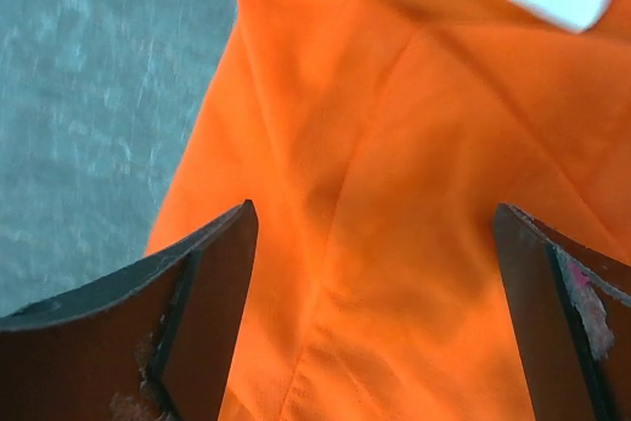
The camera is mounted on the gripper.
Does pushing the gripper 2 cm ahead make its fingertips overshoot the orange cloth at (387, 101)? Yes or no? -> No
Is the gripper's aim off from the orange cloth at (387, 101) by more than 3 cm? Yes or no? -> No
